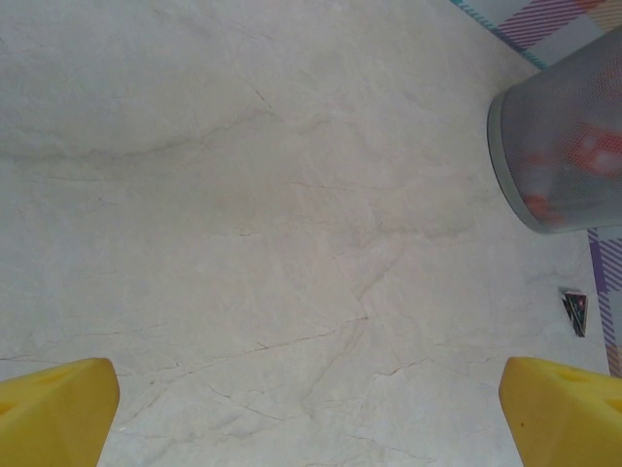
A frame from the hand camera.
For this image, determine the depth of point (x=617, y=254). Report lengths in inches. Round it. About 25 inches from the camera.
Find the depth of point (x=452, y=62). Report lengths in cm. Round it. Depth: 48 centimeters.
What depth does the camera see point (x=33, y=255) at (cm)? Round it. It's roughly 20 centimeters from the lens.
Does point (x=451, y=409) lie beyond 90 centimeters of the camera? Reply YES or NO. NO
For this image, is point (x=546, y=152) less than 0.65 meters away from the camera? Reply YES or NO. YES
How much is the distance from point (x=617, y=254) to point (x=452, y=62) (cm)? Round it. Around 45 centimeters, point to point.
